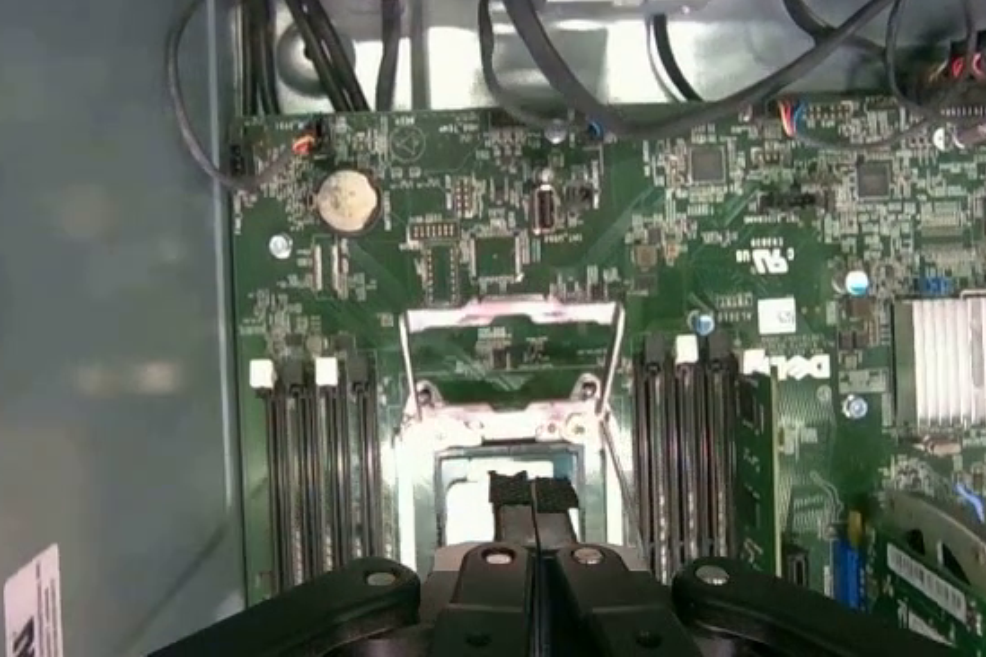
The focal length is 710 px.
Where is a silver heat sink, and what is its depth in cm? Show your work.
Position in the image: (968, 361)
Edge pixels: (966, 298), (970, 423)
Size in pixels = √((970 − 966)² + (423 − 298)²) = 125 px
Actual size ≈ 4.3 cm
Depth = focal length × actual size / size in pixels = 710 × 4.3 / 125 = 24.4 cm
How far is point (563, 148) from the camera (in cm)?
24.5
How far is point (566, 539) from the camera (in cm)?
12.6
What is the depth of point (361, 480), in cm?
24.0
